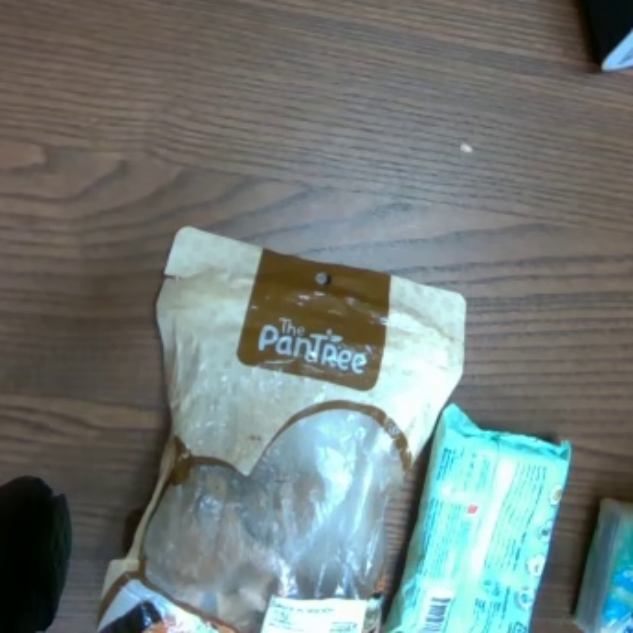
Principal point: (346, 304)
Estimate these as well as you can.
Operator: xyz of the small teal pack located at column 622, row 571 relative to the camera, in mm, axes x forward, y left, z up.
Robot: (322, -151, -146)
Operator: Tell me where the green packet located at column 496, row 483 is, measured from the fingertips: x, y, z in mm, camera axes x forward, y left, z up.
Robot: (209, -78, -58)
